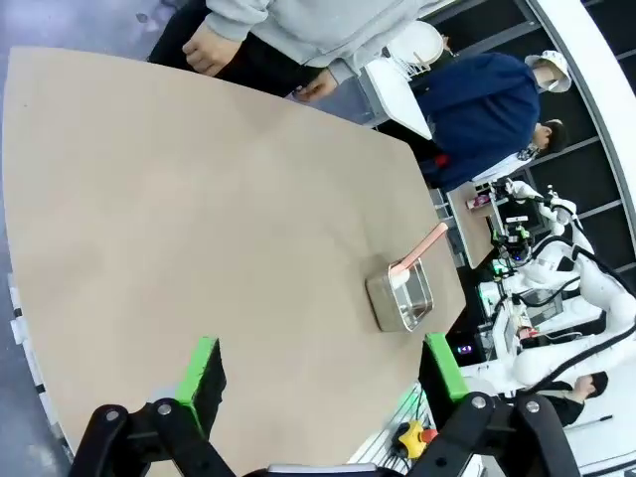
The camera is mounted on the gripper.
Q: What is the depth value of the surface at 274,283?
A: About 461 mm.
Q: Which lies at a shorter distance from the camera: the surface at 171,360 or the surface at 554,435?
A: The surface at 554,435.
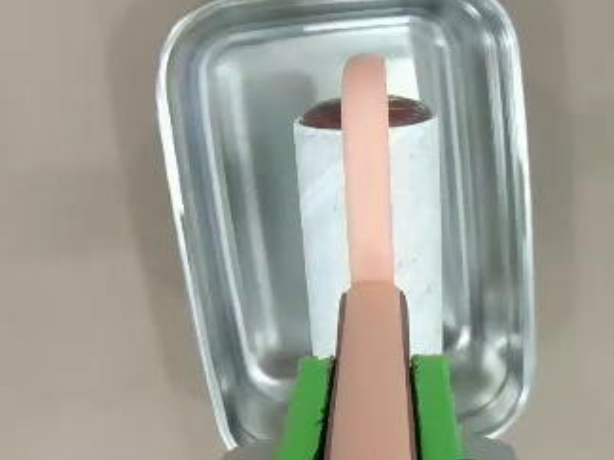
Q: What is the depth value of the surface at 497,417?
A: About 269 mm.
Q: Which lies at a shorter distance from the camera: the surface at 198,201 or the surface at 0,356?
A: The surface at 198,201.
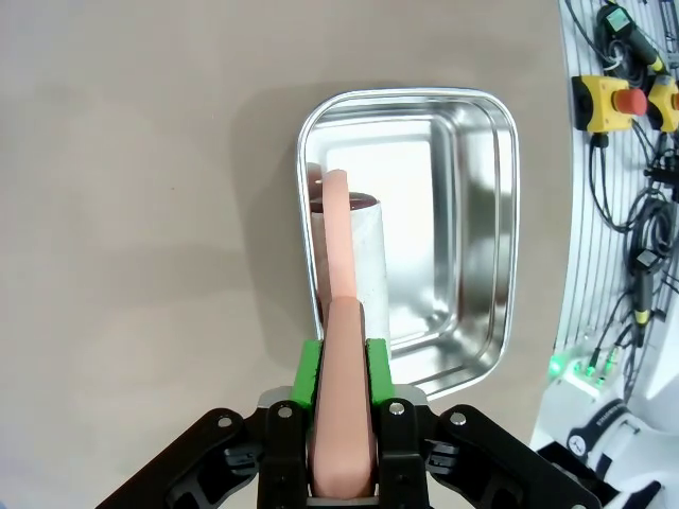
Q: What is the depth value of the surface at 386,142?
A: About 233 mm.
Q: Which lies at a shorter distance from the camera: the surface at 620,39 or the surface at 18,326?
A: The surface at 18,326.
